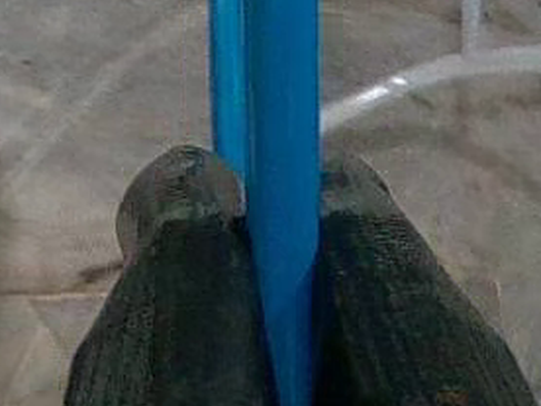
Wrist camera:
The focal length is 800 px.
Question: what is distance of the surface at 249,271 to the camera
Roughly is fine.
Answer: The depth is 7 centimeters.

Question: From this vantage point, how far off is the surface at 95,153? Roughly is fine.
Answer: Approximately 74 centimeters.

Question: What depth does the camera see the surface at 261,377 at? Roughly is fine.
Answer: About 6 centimeters from the camera.

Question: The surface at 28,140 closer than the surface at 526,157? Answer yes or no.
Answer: yes

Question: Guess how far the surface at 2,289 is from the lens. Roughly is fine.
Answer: Looks like 72 centimeters.

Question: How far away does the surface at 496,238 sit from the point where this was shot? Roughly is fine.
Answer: It's 96 centimeters away.

